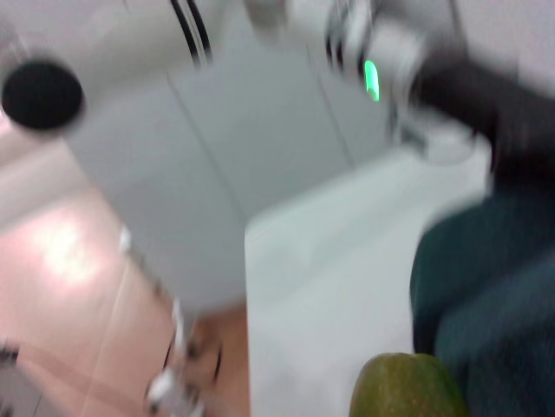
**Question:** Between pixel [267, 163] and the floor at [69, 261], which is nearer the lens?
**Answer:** pixel [267, 163]

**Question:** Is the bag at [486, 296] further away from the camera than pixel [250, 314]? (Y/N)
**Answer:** N

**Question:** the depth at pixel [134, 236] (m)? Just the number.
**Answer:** 1.56

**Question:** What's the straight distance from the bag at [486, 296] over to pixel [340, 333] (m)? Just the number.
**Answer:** 0.31

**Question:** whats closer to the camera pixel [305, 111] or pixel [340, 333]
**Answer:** pixel [340, 333]

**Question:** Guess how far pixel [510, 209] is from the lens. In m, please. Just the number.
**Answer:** 0.28

